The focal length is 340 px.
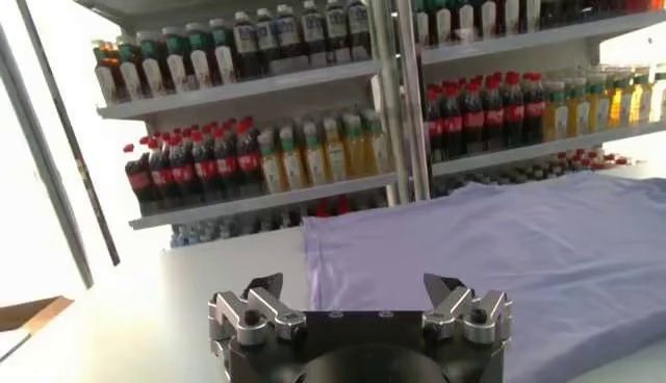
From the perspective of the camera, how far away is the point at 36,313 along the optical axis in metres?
1.625

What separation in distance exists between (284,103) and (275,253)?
1.001 metres

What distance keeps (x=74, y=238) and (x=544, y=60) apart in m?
2.443

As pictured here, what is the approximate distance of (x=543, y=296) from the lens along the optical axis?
34.5cm

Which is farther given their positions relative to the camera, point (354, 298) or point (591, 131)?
point (591, 131)

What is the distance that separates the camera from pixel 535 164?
1.431 metres

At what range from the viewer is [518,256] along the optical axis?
16.52 inches

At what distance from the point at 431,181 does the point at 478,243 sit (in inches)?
24.24

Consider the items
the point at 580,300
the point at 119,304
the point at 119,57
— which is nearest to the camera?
the point at 580,300

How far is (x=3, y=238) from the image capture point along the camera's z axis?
1786 mm

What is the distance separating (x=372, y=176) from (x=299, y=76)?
39.2cm

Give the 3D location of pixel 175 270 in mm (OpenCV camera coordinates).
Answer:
(-249, 116, 526)

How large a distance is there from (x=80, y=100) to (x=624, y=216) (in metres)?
2.031

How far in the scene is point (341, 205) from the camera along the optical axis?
1.281m

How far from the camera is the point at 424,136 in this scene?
3.301 ft

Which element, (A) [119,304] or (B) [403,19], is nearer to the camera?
(A) [119,304]

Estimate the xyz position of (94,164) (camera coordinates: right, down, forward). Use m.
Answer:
(-1.224, -0.150, 1.712)

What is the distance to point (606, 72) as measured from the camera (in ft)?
3.900

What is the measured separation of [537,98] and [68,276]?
2.410 metres

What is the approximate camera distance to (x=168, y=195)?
1119mm

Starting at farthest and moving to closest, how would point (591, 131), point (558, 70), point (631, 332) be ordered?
point (558, 70) > point (591, 131) > point (631, 332)

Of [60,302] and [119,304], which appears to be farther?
[60,302]

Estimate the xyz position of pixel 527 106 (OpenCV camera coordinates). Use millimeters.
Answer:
(645, -297, 1146)
